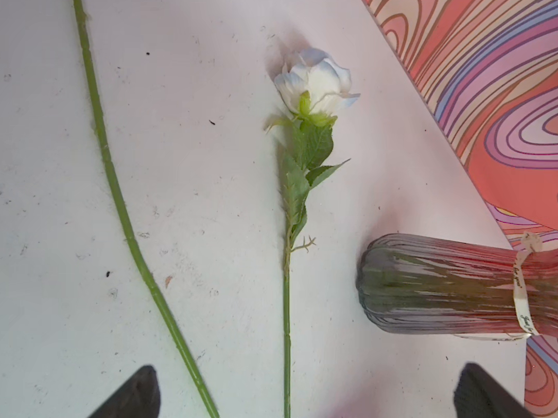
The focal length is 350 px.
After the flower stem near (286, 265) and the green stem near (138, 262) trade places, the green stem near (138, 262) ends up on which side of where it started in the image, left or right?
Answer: right
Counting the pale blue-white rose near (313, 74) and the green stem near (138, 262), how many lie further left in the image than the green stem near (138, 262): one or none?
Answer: none
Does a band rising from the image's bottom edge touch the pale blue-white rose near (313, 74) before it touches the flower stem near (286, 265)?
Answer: no
